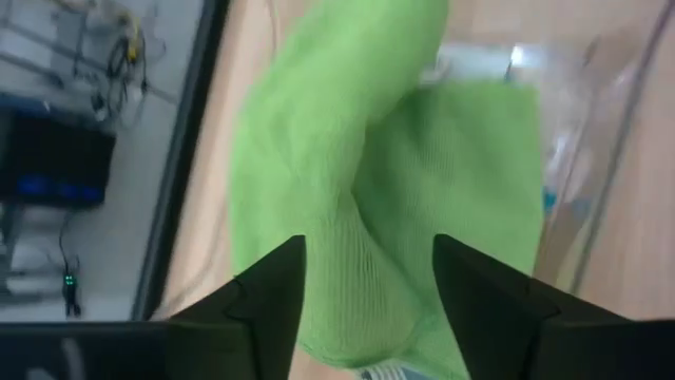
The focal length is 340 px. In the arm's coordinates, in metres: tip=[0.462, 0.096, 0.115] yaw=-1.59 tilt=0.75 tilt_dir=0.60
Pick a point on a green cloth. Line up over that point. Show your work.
Green cloth: at (381, 164)
Spot straight below the gripper: (424, 260)
Error right in the picture ~ -0.016 m
Error up in the picture ~ 0.047 m
Picture right, in the arm's axes = (cos(yaw), sin(yaw)) = (cos(-1.59), sin(-1.59)) = (-0.019, -1.000)
Picture up, in the arm's axes = (-sin(yaw), cos(yaw)) = (1.000, -0.019)
Move = error right * picture right + error up * picture up = -0.016 * (-0.019, -1.000) + 0.047 * (1.000, -0.019) = (0.047, 0.015) m
Target = tip + move = (0.462, 0.096) + (0.047, 0.015) = (0.509, 0.111) m
Distance to move = sqrt(0.047**2 + 0.015**2) = 0.049 m
Lined up already (within 0.02 m)? 0.049 >= 0.02, so no
